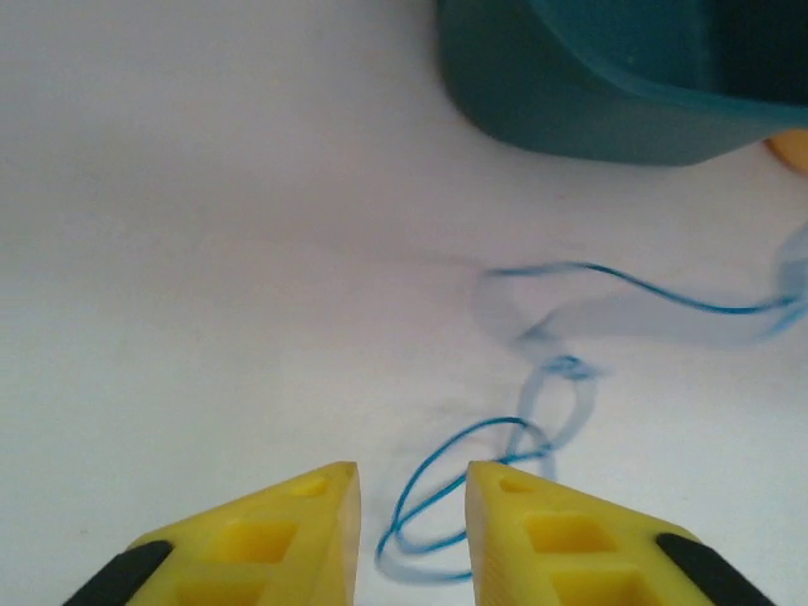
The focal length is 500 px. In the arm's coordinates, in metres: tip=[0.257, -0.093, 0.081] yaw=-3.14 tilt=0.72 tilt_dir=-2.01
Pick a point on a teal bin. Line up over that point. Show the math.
Teal bin: pixel (578, 94)
Going straight down, the gripper lands at: (337, 452)
Gap right in the picture: about 0.057 m
Gap up in the picture: about 0.102 m
Picture right, in the arm's axes = (cos(yaw), sin(yaw)) = (cos(-3.14), sin(-3.14)) = (-1.000, -0.002)
Picture up, in the arm's axes = (-sin(yaw), cos(yaw)) = (0.002, -1.000)
Move = gap right * picture right + gap up * picture up = 0.057 * (-1.000, -0.002) + 0.102 * (0.002, -1.000) = (-0.057, -0.102) m
Target = tip + move = (0.257, -0.093) + (-0.057, -0.102) = (0.200, -0.195) m
Distance to move = sqrt((-0.057)^2 + (-0.102)^2) = 0.117 m
Lined up already (within 0.02 m)? 0.117 >= 0.02, so no
